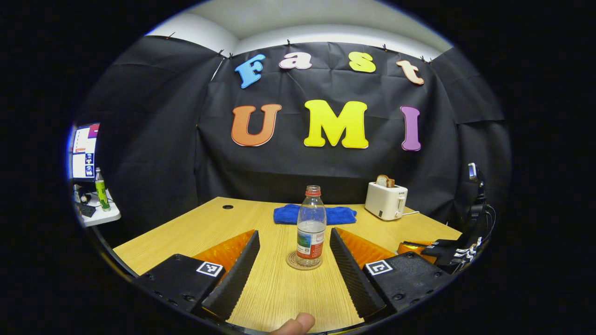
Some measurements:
**Seen from the camera, which is farther off, point 391,127 or the round cork coaster? (Use 'null' if it's out of view.)**
That would be point 391,127.

**Which is farther out, point 251,201 or the red-and-blue label? (Use 'null' if it's out of view.)**
Point 251,201, I'd say.

**How far away does the pale wooden table @ 200,228 sit from the point where this was shot? (Use 'null' if it's out of view.)**
Close to 14.6 inches.

**Measure point 253,133 to point 338,113, straight line.**
Straight line: 18.4 inches.

**Estimate how far from the lens point 215,202 is.**
Its depth is about 24.9 inches.

